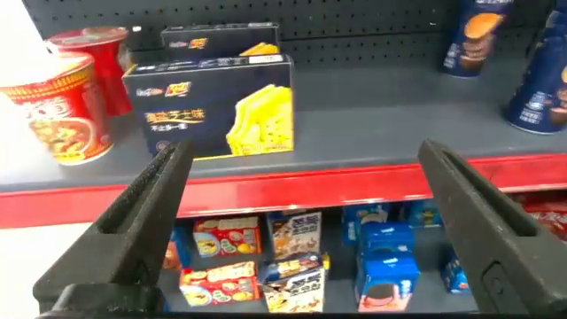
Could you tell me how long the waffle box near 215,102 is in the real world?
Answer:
16.0 centimetres
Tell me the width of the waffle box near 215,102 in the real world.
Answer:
10.6 centimetres
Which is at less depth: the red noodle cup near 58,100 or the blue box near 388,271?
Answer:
The red noodle cup
